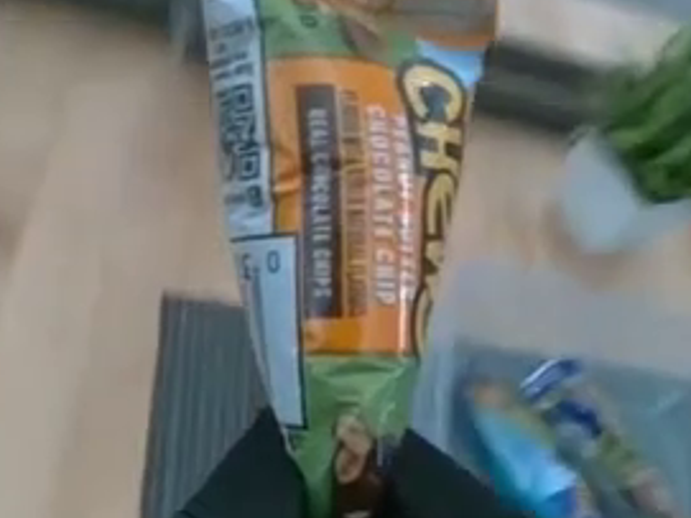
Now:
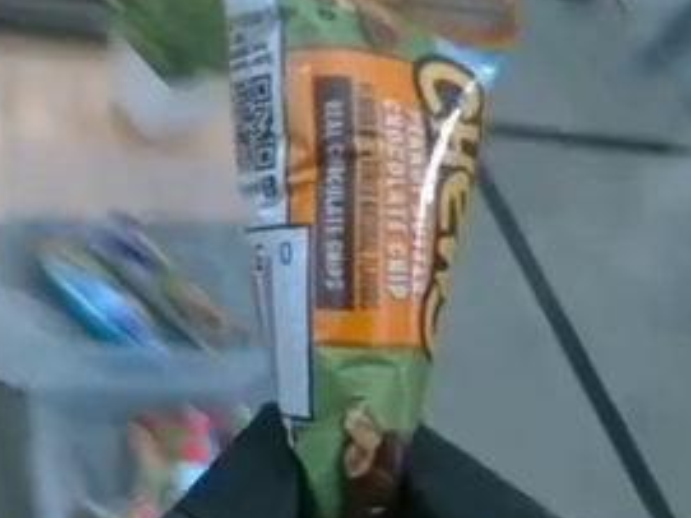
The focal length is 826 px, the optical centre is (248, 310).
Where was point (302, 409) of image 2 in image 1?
moved
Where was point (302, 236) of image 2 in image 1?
moved
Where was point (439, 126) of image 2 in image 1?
moved
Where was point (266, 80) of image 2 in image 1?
moved
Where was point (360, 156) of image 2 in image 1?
moved
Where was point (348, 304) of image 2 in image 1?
moved
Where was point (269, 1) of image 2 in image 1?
moved
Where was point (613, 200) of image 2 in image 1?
out of view
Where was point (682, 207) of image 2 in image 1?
out of view
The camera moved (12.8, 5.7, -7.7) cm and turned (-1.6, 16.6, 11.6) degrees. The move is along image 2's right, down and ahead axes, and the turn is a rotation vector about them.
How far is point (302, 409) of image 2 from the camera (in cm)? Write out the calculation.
Same point in image 1: it moved, so can't triangulate
Depth by eye: about 8.7 cm
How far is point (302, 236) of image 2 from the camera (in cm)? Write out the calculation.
Same point in image 1: it moved, so can't triangulate
Depth by eye: about 9.0 cm
